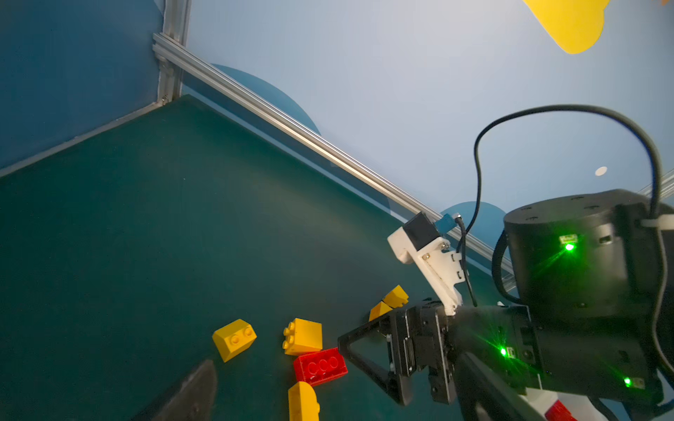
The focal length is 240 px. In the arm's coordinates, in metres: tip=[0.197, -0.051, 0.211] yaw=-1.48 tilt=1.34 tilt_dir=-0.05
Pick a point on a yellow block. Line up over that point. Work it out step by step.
Yellow block: at (235, 336)
Going straight down, the gripper lands: below the picture
Error right in the picture: about -0.012 m
Error up in the picture: about 0.080 m
Picture right, in the arm's axes = (cos(yaw), sin(yaw)) = (cos(-1.48), sin(-1.48)) = (0.091, -0.996)
Picture up, in the arm's axes = (-sin(yaw), cos(yaw)) = (0.996, 0.091)
Move = error right * picture right + error up * picture up = -0.012 * (0.091, -0.996) + 0.080 * (0.996, 0.091) = (0.079, 0.019) m
New position = tip + move = (0.197, -0.051) + (0.079, 0.019) = (0.276, -0.032) m
Distance to move = sqrt(0.079^2 + 0.019^2) = 0.081 m
Already lined up (within 0.02 m)? 0.081 >= 0.02, so no
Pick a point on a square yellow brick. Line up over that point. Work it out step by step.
Square yellow brick: at (401, 297)
Going straight down, the gripper lands: below the picture
Error right in the picture: about 0.250 m
Error up in the picture: about 0.205 m
Picture right, in the arm's axes = (cos(yaw), sin(yaw)) = (cos(-1.48), sin(-1.48)) = (0.091, -0.996)
Picture up, in the arm's axes = (-sin(yaw), cos(yaw)) = (0.996, 0.091)
Move = error right * picture right + error up * picture up = 0.250 * (0.091, -0.996) + 0.205 * (0.996, 0.091) = (0.227, -0.230) m
New position = tip + move = (0.197, -0.051) + (0.227, -0.230) = (0.424, -0.281) m
Distance to move = sqrt(0.227^2 + (-0.230)^2) = 0.323 m
Already lined up (within 0.02 m)? 0.323 >= 0.02, so no
